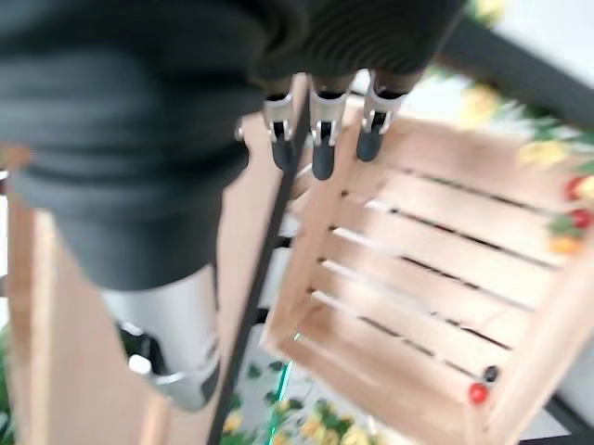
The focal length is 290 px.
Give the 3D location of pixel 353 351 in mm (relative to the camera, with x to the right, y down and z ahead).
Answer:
(147, 242, 615)

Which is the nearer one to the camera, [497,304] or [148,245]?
[148,245]

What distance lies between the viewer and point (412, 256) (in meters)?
0.561

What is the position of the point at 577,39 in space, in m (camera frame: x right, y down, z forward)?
(0.626, -0.419, 0.601)

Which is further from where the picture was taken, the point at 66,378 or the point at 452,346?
the point at 452,346

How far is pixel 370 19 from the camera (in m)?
0.068

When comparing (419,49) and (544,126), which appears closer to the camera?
(419,49)

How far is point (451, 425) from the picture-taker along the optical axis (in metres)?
0.492

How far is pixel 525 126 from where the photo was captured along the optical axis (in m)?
0.299

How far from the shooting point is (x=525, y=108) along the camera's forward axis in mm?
270

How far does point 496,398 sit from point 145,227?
626 millimetres

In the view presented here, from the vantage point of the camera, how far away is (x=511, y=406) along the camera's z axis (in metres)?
0.431

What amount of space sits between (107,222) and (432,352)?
632 mm

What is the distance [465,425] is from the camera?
0.490 meters

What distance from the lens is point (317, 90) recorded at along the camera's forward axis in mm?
123

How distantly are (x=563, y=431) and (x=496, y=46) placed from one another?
80.2 cm

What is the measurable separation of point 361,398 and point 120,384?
436 mm

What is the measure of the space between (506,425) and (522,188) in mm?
360

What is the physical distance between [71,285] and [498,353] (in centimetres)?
62.0

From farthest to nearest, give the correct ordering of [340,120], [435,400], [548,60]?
[435,400] → [548,60] → [340,120]

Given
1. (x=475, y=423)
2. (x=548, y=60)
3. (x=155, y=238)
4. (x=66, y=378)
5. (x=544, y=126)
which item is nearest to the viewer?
(x=155, y=238)

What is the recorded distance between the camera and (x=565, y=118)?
0.887ft

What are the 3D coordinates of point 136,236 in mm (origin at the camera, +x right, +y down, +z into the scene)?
(-31, 0, 62)
